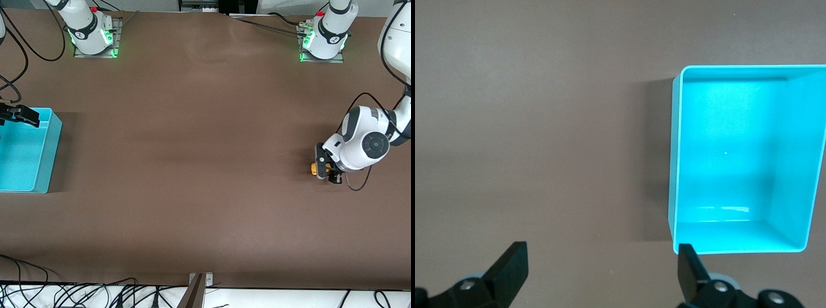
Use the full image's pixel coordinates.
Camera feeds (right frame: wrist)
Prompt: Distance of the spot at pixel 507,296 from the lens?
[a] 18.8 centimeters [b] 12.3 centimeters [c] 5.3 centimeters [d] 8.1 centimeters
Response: [b] 12.3 centimeters

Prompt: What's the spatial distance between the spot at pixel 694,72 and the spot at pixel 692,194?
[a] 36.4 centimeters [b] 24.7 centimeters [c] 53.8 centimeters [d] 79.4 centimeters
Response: [b] 24.7 centimeters

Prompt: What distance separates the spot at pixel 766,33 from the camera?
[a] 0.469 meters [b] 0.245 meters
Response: [a] 0.469 meters

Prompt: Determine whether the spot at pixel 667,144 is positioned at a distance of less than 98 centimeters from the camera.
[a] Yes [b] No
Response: [a] Yes

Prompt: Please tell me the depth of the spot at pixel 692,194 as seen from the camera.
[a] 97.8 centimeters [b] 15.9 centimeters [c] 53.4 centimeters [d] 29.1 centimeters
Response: [c] 53.4 centimeters

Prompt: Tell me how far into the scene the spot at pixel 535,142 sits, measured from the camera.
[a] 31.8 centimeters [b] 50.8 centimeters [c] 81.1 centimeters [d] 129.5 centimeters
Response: [b] 50.8 centimeters

